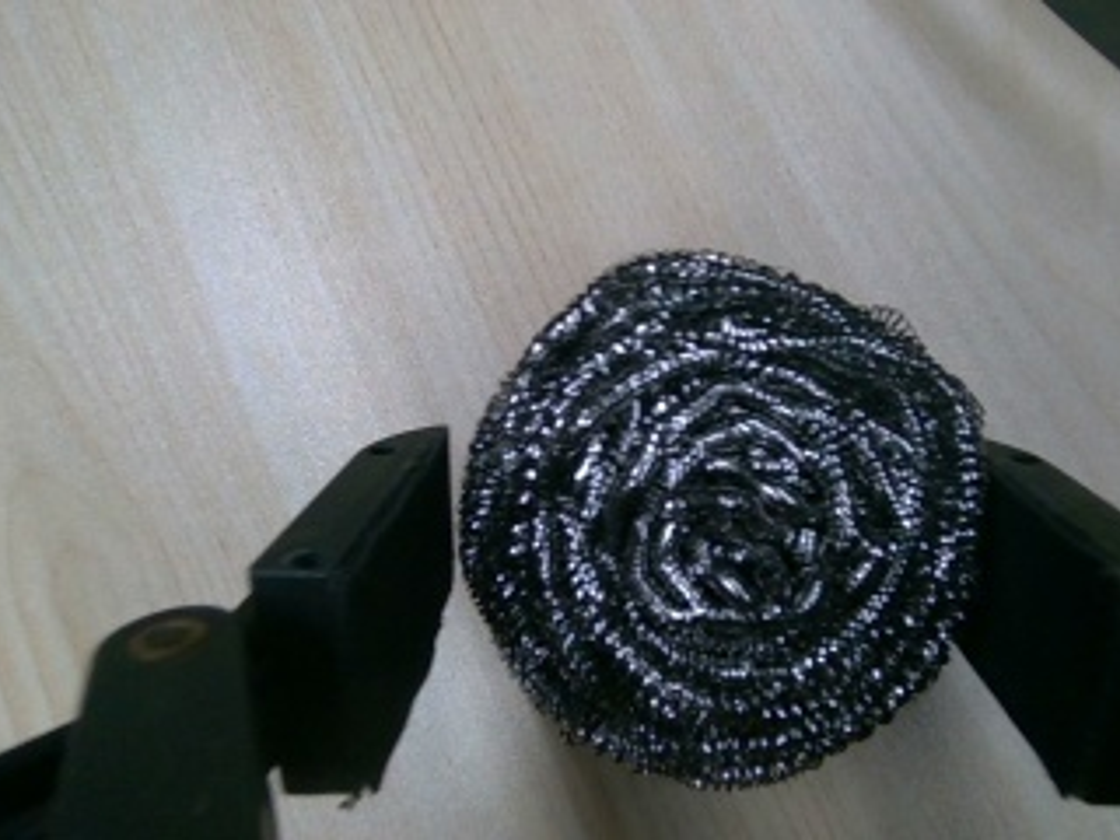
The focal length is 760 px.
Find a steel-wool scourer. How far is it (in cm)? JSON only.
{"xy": [726, 526], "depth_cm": 6.5}
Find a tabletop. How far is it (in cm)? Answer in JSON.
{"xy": [138, 264], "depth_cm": 12.1}
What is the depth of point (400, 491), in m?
0.078
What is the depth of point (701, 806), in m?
0.112
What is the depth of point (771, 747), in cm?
6.8
